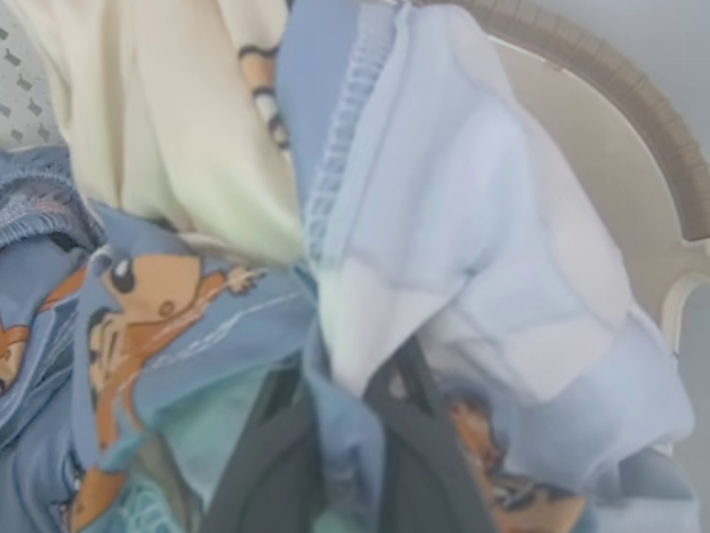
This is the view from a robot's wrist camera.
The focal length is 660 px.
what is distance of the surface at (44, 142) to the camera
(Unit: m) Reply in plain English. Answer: Maybe 0.260 metres.
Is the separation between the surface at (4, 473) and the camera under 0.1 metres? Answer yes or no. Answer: no
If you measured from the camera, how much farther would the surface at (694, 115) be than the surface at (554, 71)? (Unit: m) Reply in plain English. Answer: 0.052 metres farther.
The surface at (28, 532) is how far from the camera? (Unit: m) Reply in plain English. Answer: Depth: 0.229 metres.
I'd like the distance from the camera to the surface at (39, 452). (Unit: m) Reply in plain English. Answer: It's about 0.219 metres away.
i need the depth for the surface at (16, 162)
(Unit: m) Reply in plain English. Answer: 0.240 metres.
